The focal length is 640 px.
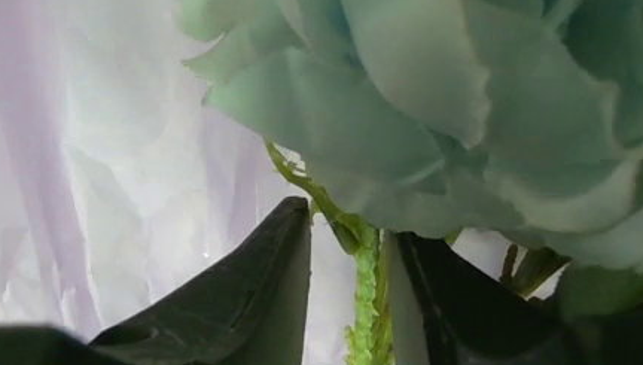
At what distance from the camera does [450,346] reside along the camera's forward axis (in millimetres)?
65

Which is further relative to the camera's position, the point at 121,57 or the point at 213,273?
the point at 121,57

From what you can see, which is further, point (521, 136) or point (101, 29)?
point (101, 29)

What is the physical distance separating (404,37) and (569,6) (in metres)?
0.018

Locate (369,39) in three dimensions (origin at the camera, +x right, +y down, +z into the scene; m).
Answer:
(0.005, -0.015, 0.066)

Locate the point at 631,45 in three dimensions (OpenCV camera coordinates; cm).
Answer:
(3.3, -1.4, 6.5)

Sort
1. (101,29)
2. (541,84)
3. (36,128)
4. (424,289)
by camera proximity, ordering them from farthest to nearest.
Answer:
1. (36,128)
2. (101,29)
3. (424,289)
4. (541,84)

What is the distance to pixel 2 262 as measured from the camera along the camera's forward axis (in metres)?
0.228

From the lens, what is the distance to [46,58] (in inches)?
7.65

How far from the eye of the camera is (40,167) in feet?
0.674

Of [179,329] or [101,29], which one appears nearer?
[179,329]

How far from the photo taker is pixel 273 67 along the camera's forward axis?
7.5cm

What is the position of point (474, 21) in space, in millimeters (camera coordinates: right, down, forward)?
(15, -16, 61)

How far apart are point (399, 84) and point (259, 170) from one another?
0.111 metres

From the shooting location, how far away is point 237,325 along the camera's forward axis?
7.7 centimetres

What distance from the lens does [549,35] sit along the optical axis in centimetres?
6.2

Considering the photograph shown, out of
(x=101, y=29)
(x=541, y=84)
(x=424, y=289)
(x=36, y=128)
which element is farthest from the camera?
(x=36, y=128)

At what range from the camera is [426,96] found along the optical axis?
0.066 m

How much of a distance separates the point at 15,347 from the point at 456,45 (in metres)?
0.046

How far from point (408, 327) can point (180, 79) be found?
0.102 meters

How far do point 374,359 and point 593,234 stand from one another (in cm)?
10.4

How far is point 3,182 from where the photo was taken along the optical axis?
216 mm
